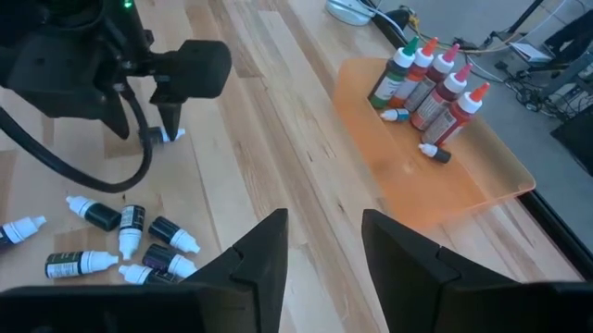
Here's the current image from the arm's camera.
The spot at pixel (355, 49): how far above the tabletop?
It's 0.0 cm up.
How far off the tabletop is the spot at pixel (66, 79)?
Its height is 13.1 cm.
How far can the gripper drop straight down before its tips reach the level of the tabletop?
The tips are 20.0 cm up.
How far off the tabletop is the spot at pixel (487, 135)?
Its height is 5.3 cm.
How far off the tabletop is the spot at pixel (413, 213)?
Its height is 3.2 cm.
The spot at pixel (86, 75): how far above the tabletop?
Its height is 13.3 cm.
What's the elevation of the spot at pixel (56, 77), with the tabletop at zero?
Its height is 13.0 cm.
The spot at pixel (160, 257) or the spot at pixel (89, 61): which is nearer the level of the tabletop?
The spot at pixel (160, 257) is lower.
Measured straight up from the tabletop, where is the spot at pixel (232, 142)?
It's 0.0 cm up.
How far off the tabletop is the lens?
It's 29.3 cm up.
